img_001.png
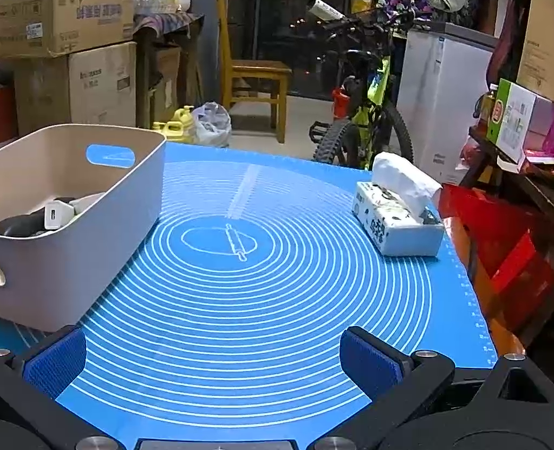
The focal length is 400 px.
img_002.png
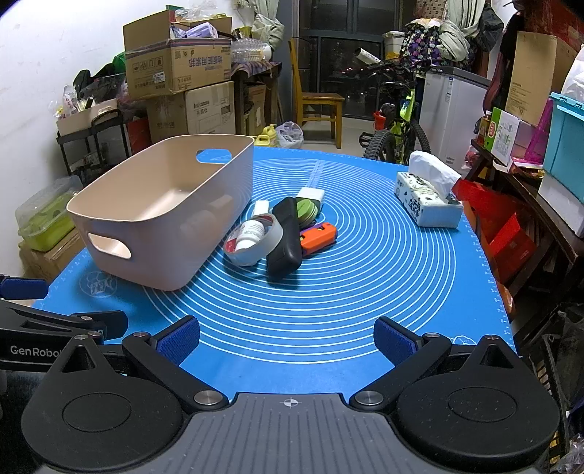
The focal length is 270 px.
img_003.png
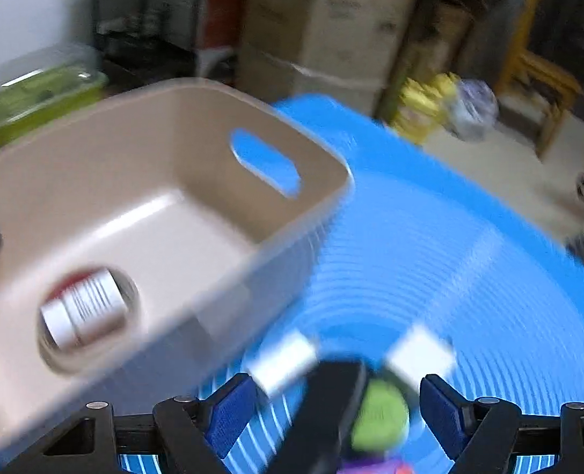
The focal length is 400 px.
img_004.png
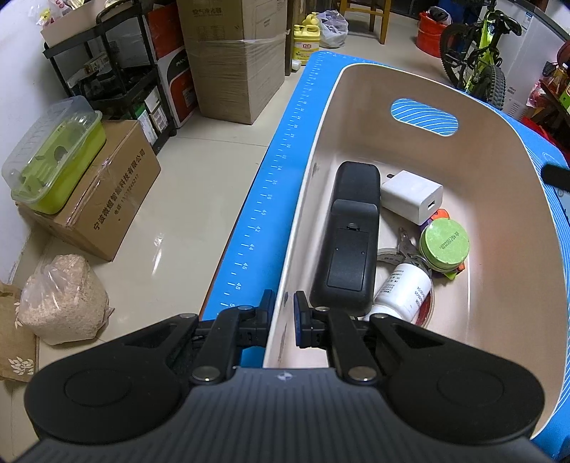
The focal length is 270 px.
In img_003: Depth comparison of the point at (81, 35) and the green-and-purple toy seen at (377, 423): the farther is the point at (81, 35).
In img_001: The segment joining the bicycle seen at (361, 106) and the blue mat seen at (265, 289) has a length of 946 mm.
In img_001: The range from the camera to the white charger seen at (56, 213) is 448 mm.
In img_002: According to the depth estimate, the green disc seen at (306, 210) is 413 mm from the camera.
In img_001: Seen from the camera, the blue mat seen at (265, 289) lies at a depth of 447 mm.
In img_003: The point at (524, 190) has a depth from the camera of 1448 mm.
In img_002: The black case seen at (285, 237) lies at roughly 355 mm from the camera.
